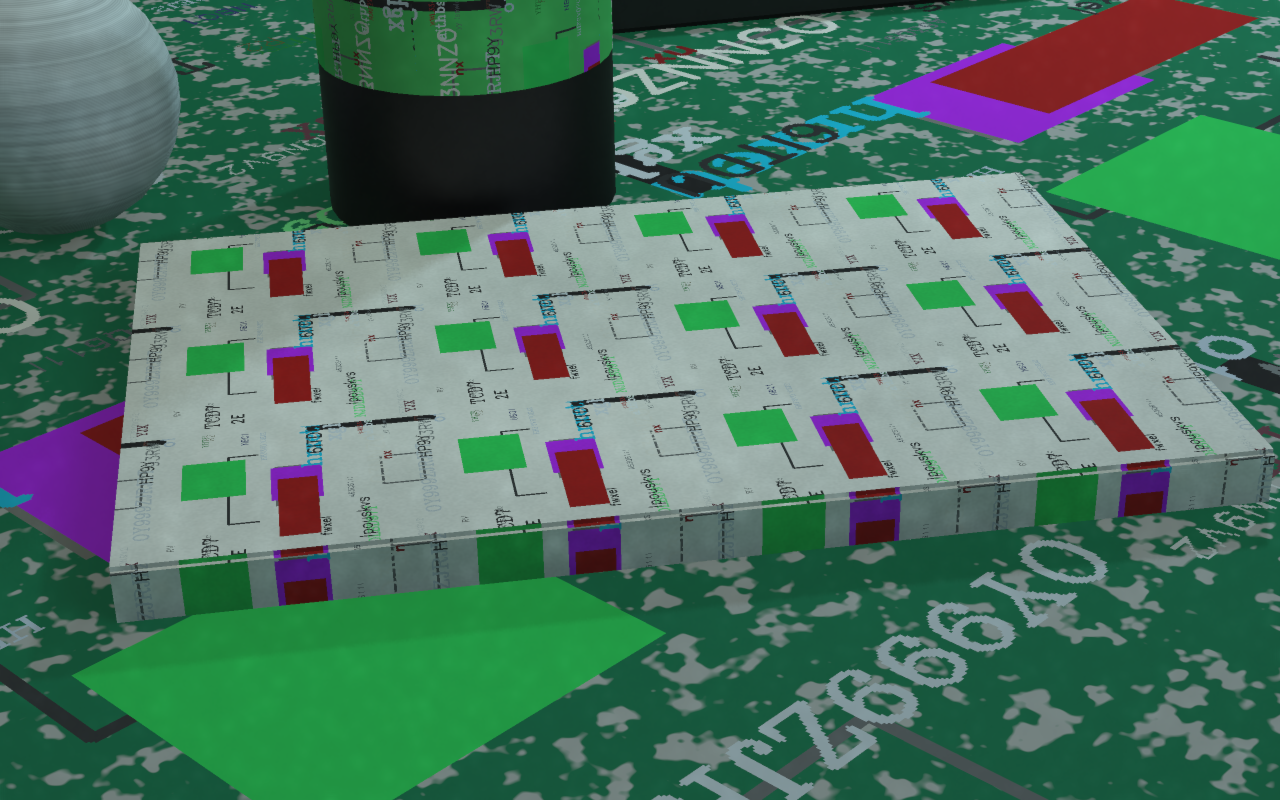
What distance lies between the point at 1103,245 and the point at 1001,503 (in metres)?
0.14

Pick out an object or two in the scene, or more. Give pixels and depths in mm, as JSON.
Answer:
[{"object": "book", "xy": [641, 393], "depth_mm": 434}]

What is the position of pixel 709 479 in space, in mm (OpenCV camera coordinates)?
(13, 15, 401)

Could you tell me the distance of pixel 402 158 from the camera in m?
0.52

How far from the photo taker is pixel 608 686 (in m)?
0.36

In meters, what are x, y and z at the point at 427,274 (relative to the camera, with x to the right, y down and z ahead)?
(-0.049, -0.029, 0.489)

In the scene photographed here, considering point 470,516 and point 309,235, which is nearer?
point 470,516

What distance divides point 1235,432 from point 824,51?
0.926 feet

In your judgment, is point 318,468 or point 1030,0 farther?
point 1030,0

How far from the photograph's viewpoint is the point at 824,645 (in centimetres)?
37.1

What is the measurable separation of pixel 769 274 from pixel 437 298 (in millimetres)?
76

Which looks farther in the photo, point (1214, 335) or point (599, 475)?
point (1214, 335)

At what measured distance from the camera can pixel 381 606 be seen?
38.5 centimetres

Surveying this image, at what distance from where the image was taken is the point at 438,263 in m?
0.49

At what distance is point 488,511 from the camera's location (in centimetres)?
39.2

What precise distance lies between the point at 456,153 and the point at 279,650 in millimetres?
181

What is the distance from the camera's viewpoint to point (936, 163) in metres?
0.58

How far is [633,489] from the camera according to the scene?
39.8cm
